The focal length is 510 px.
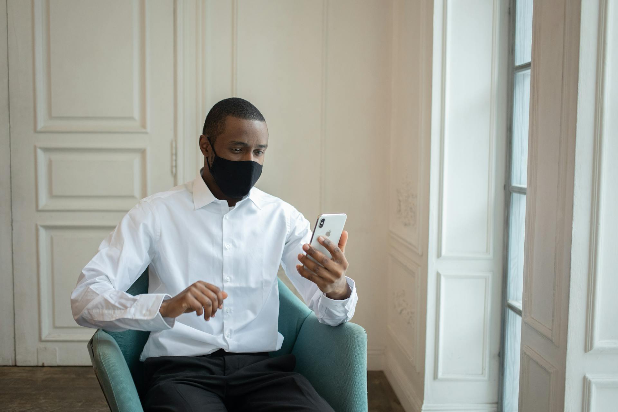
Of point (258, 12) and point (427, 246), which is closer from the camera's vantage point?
point (427, 246)

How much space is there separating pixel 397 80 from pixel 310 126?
541mm

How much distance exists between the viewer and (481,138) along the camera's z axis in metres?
2.22

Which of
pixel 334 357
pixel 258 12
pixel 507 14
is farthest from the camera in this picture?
pixel 258 12

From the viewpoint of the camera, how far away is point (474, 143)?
2.22 m

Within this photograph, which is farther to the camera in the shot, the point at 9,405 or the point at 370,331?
the point at 370,331

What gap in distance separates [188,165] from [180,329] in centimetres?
155

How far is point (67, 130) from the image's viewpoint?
2.87m

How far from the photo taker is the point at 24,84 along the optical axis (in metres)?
2.86

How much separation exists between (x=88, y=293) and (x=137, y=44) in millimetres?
1941

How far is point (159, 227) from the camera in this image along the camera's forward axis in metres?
1.57

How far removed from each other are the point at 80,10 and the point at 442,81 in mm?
2020

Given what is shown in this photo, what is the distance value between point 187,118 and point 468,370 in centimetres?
197

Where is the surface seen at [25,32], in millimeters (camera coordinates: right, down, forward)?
(-1572, -966, 2832)

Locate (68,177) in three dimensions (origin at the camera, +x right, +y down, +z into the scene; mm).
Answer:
(-1366, -160, 2896)

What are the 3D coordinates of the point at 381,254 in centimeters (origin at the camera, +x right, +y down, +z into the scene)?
(42, 28, 298)

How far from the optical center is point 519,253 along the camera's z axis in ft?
7.17

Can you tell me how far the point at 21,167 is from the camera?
9.47 ft

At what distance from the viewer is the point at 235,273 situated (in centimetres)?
161

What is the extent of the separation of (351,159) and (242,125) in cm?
144

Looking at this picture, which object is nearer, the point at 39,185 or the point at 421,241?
the point at 421,241

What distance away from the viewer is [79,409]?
2.47m

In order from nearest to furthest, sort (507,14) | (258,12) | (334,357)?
(334,357), (507,14), (258,12)
